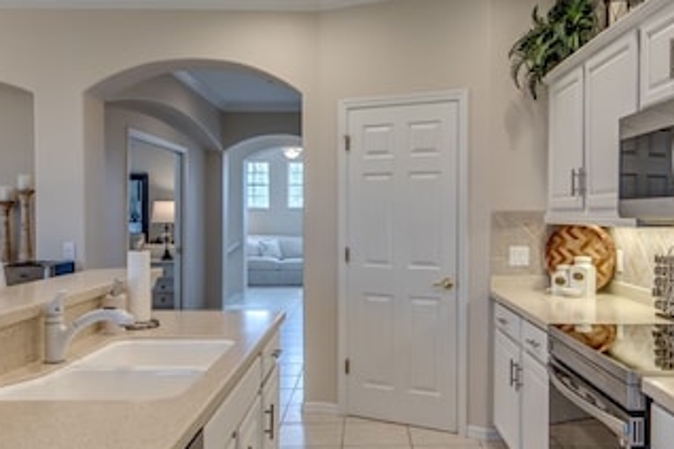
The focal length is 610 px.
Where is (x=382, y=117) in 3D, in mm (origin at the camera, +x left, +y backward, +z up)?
(-299, -3894, 685)

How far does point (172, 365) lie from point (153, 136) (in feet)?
14.4

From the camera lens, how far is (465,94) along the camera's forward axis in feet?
11.9

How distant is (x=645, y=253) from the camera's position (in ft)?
9.87

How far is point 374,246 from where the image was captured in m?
3.95

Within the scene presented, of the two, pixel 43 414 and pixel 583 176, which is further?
pixel 583 176

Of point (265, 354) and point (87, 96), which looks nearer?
point (265, 354)

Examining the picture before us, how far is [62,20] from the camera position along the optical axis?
422cm

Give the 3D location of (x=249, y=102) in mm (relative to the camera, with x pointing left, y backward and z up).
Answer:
(1084, -7786, 1538)

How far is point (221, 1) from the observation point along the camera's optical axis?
411 centimetres

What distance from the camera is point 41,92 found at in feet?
13.9

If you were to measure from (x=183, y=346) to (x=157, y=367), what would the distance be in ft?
0.50

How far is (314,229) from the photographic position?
4.15m

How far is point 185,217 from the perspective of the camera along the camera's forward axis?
7.43 metres

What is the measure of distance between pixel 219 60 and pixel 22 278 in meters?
1.91

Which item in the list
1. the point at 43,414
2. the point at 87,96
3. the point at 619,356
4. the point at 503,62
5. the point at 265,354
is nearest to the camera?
the point at 43,414

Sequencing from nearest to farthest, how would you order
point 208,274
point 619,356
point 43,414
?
point 43,414 → point 619,356 → point 208,274

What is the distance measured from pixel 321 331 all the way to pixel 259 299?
5.96 m

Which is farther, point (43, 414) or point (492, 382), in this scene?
point (492, 382)

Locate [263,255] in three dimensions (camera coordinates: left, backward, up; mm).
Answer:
(1355, -11797, -574)

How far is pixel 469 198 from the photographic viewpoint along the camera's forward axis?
3618mm

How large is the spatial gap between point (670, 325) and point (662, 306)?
22 centimetres

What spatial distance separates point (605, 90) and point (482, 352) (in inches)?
66.8
